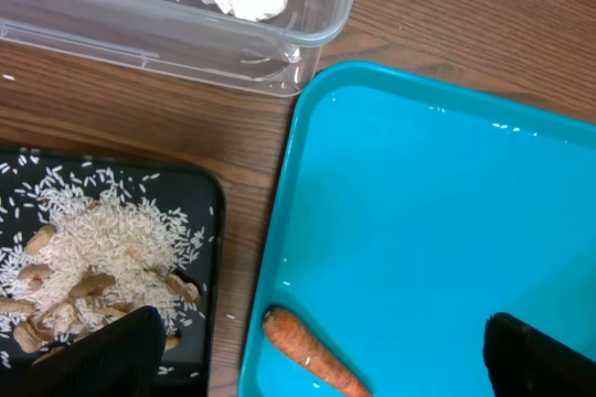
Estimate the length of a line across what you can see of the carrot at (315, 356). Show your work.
Physical size ≈ 2.1 cm
Edges: (304, 368), (324, 348)
Size in pixels = √((324 − 304)² + (368 − 348)²) = 28 px
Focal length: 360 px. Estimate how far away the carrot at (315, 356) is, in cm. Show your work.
Depth = focal length × physical size / size in pixels = 360 × 2.1 / 28 = 27.0 cm
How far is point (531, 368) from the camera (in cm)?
7.5
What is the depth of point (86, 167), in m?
0.25
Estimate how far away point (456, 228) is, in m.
0.30
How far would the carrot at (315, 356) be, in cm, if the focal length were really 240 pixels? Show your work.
Depth = focal length × physical size / size in pixels = 240 × 2.1 / 28 = 18.0 cm
